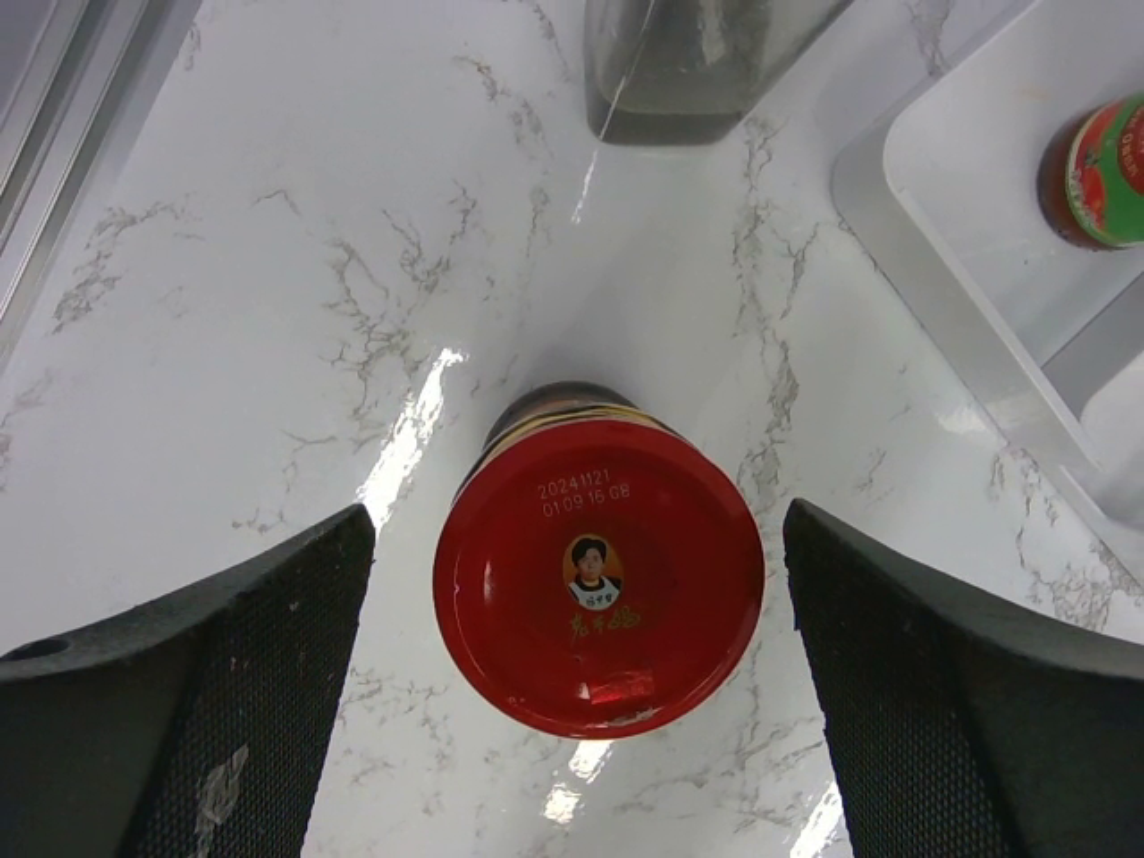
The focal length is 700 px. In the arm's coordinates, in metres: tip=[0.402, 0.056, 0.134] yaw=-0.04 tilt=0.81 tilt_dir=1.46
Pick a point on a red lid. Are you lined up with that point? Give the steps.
Red lid: pixel (597, 571)
Going straight down, the gripper lands at: (574, 519)
Offset right in the image ≈ 0.003 m
Offset up in the image ≈ -0.007 m
Image right, in the arm's axes = (cos(yaw), sin(yaw)) = (cos(-0.04), sin(-0.04)) = (0.999, -0.040)
Image up, in the arm's axes = (-sin(yaw), cos(yaw)) = (0.040, 0.999)
Move = offset right · image right + offset up · image up = 0.003 · (0.999, -0.040) + (-0.007) · (0.040, 0.999) = (0.003, -0.007) m
Goal = tip + move = (0.402, 0.056) + (0.003, -0.007) = (0.405, 0.049) m
Length of the move = √(0.003² + (-0.007)²) = 0.008 m
Lined up (within 0.02 m)? 0.008 < 0.02, so yes
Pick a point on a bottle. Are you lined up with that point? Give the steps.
Bottle: pixel (1091, 179)
Going straight down, the gripper lands at: (574, 519)
Offset right in the image ≈ 0.185 m
Offset up in the image ≈ 0.097 m
Image right, in the arm's axes = (cos(yaw), sin(yaw)) = (cos(-0.04), sin(-0.04)) = (0.999, -0.040)
Image up, in the arm's axes = (-sin(yaw), cos(yaw)) = (0.040, 0.999)
Move = offset right · image right + offset up · image up = 0.185 · (0.999, -0.040) + 0.097 · (0.040, 0.999) = (0.189, 0.090) m
Goal = tip + move = (0.402, 0.056) + (0.189, 0.090) = (0.591, 0.146) m
Length of the move = √(0.189² + 0.090²) = 0.209 m
Lined up (within 0.02 m)? 0.209 ≥ 0.02, so no
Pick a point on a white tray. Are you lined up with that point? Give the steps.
White tray: pixel (1034, 317)
Going straight down, the gripper lands at: (574, 519)
Offset right in the image ≈ 0.187 m
Offset up in the image ≈ 0.053 m
Image right, in the arm's axes = (cos(yaw), sin(yaw)) = (cos(-0.04), sin(-0.04)) = (0.999, -0.040)
Image up, in the arm's axes = (-sin(yaw), cos(yaw)) = (0.040, 0.999)
Move = offset right · image right + offset up · image up = 0.187 · (0.999, -0.040) + 0.053 · (0.040, 0.999) = (0.189, 0.045) m
Goal = tip + move = (0.402, 0.056) + (0.189, 0.045) = (0.591, 0.101) m
Length of the move = √(0.189² + 0.045²) = 0.194 m
Lined up (within 0.02 m)? 0.194 ≥ 0.02, so no
